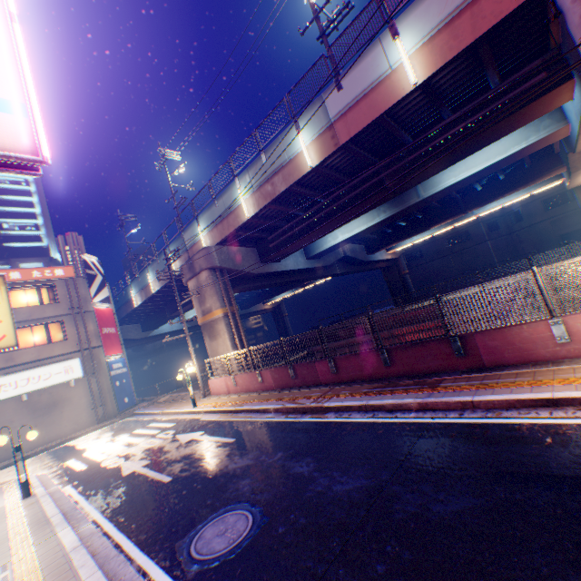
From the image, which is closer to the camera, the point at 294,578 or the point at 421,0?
the point at 294,578

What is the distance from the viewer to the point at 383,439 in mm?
6281

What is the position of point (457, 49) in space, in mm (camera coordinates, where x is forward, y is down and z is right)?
(9250, -7675, 5333)

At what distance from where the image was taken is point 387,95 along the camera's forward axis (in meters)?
10.9

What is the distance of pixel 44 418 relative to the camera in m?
20.1

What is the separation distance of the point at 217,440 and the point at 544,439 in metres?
8.71

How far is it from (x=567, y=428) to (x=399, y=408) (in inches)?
132

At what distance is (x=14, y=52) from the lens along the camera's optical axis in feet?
12.5

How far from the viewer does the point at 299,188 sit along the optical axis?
611 inches

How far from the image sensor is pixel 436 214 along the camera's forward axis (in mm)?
28484

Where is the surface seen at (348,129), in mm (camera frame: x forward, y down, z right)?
(12094, -6708, 2400)

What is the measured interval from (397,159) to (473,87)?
12.3ft

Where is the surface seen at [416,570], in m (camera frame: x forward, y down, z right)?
(3.19, 3.07, 1.38)

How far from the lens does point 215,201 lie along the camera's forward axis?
18781 mm

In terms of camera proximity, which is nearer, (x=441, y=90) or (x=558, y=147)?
(x=441, y=90)

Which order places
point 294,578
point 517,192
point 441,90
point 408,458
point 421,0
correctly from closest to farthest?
point 294,578 → point 408,458 → point 421,0 → point 441,90 → point 517,192

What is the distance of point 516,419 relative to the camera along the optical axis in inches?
215

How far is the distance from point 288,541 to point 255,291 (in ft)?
139

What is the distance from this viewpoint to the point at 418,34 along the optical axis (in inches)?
389

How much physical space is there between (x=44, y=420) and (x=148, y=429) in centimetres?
1101

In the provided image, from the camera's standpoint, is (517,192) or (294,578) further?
(517,192)

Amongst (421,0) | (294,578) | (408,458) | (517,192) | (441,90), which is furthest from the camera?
(517,192)

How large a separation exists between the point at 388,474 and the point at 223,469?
4.30m
